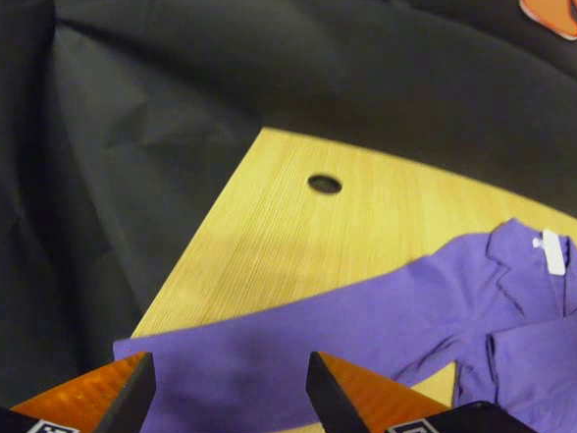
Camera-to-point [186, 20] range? Its depth is about 43.3 centimeters.
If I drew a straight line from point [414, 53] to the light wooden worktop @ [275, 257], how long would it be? Around 42.3 centimeters.
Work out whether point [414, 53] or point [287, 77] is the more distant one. Point [287, 77] is further away.
